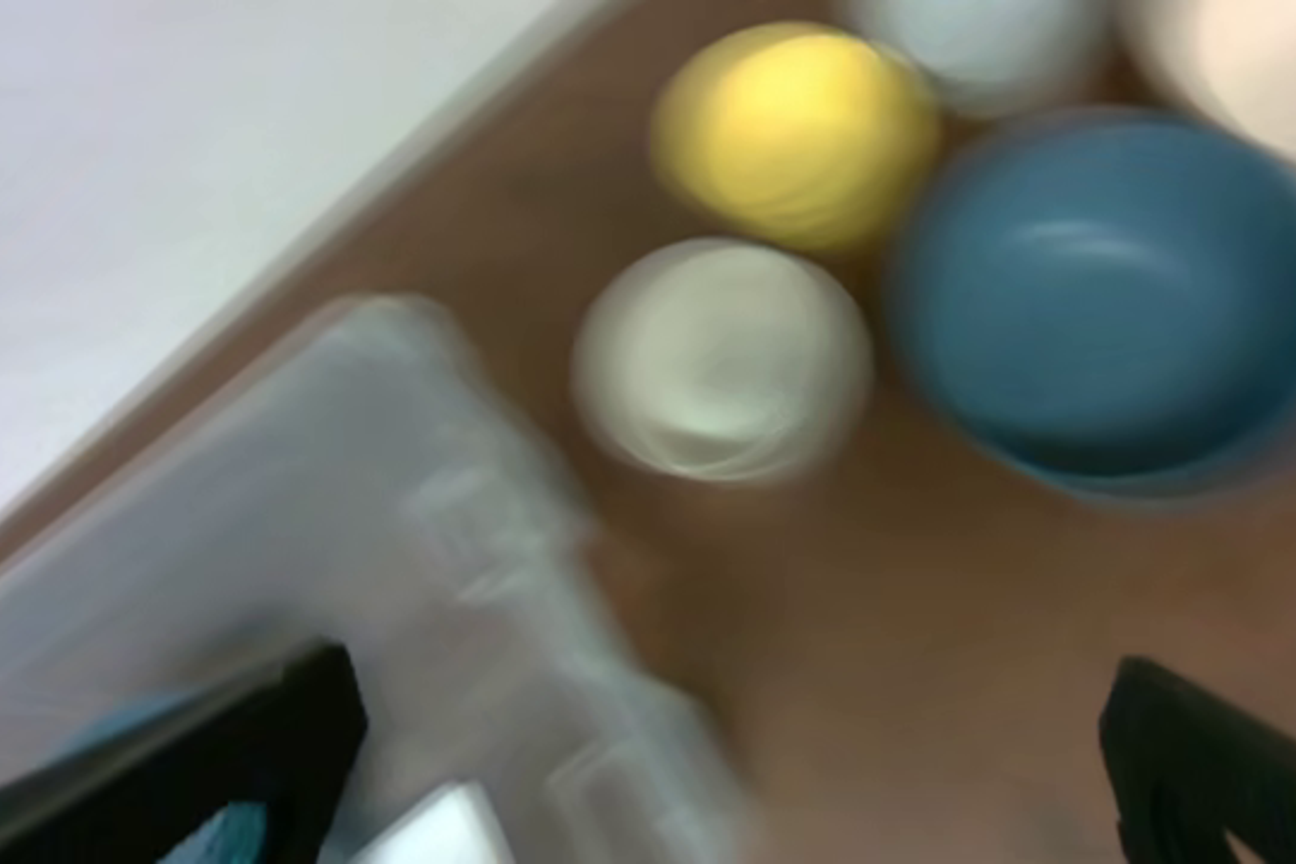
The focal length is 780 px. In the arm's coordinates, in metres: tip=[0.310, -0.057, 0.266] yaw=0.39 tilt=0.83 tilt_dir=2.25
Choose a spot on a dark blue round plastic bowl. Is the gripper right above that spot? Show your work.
Dark blue round plastic bowl: at (1129, 272)
Where the gripper would land: (908, 722)
Error right in the image ≈ 0.120 m
Error up in the image ≈ 0.206 m
Image right, in the arm's axes = (cos(yaw), sin(yaw)) = (cos(0.39), sin(0.39)) = (0.925, 0.380)
Image up, in the arm's axes = (-sin(yaw), cos(yaw)) = (-0.380, 0.925)
Move = error right · image right + error up · image up = 0.120 · (0.925, 0.380) + 0.206 · (-0.380, 0.925) = (0.033, 0.236) m
Target = tip + move = (0.310, -0.057) + (0.033, 0.236) = (0.343, 0.179) m
Length of the move = √(0.033² + 0.236²) = 0.238 m
Lined up (within 0.02 m)? 0.238 ≥ 0.02, so no
